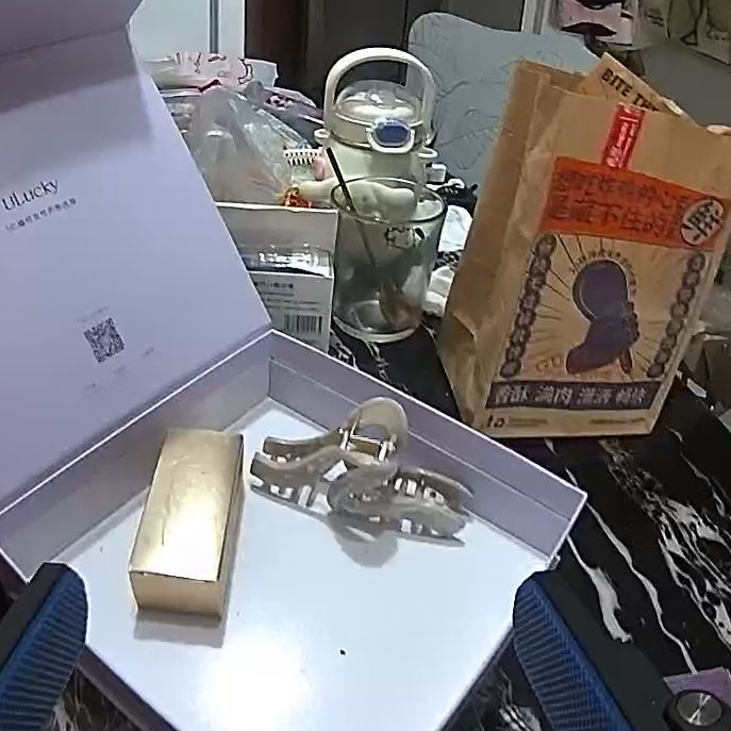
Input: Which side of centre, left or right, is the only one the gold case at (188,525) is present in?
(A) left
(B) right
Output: (A)
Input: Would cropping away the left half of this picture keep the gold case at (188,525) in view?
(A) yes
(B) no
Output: (B)
